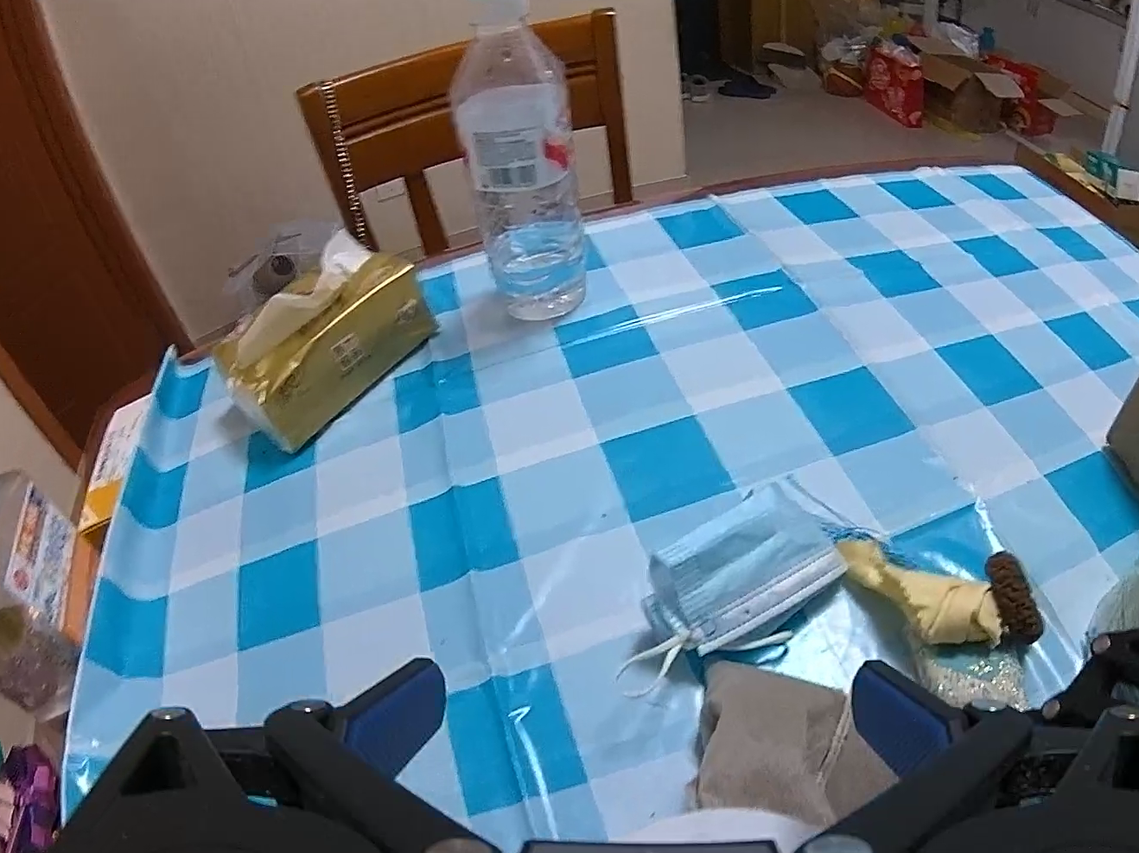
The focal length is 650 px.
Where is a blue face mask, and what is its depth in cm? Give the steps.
Location: (749, 566)
Edge pixels: (657, 636), (823, 532)
Span in the image = √((823 - 657)² + (636 - 532)²) = 196 px
Real span ≈ 8.5 cm
Depth = focal length × real span / span in the image = 650 × 8.5 / 196 = 28.2 cm
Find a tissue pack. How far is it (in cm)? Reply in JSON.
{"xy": [370, 321], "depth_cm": 36.8}
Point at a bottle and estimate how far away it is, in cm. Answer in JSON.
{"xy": [509, 98], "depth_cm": 28.8}
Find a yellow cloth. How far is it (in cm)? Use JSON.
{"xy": [946, 609], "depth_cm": 24.4}
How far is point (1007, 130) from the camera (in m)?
2.568
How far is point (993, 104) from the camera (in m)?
2.405
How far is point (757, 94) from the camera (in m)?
2.802
